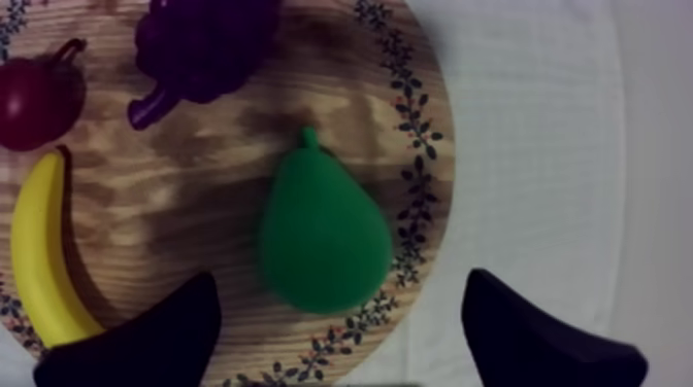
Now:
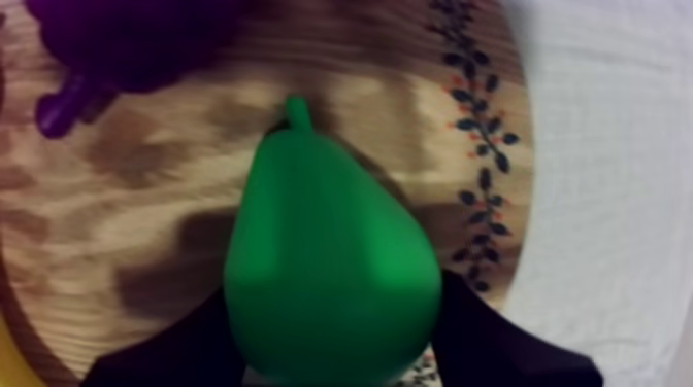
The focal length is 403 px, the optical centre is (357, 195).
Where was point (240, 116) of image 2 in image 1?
[258, 121]
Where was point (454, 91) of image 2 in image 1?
[397, 105]
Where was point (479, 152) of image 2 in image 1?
[414, 145]
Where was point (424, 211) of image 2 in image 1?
[375, 184]
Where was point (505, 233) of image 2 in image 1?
[435, 200]
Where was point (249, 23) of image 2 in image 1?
[264, 60]
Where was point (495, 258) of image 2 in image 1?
[429, 218]
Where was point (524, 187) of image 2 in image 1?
[448, 169]
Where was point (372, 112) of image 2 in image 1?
[343, 119]
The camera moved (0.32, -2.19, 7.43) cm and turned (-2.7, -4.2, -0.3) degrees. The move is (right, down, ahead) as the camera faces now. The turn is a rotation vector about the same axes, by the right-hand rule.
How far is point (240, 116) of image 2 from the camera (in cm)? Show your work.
In image 1: (258, 121)
Lens distortion: small
Without the rotation = (258, 121) rotated by (2.7, 4.2, 0.3) degrees = (288, 102)
Disparity in x = 288 - 240 = 48 px
Pixels from centre = 288 - 357 = -69 px
Depth = (focal length * move right - pixels from centre * move ahead) / disparity = (403 * 0.32 - (-69) * 7.43) / 48 = (128.96 - (-512.67)) / 48 = 641.63 / 48 = 13.4 cm
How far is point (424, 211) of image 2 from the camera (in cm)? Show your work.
In image 1: (375, 184)
Lens distortion: small
Without the rotation = (375, 184) rotated by (2.7, 4.2, 0.3) degrees = (405, 165)
Disparity in y = 165 - 211 = -46 px
Pixels from centre = 165 - 195 = -30 px
Depth = (focal length * move down - pixels from centre * move ahead) / disparity = (403 * (-2.19) - (-30) * 7.43) / (-46) = (-882.57 - (-222.9)) / (-46) = -659.67 / (-46) = 14.3 cm
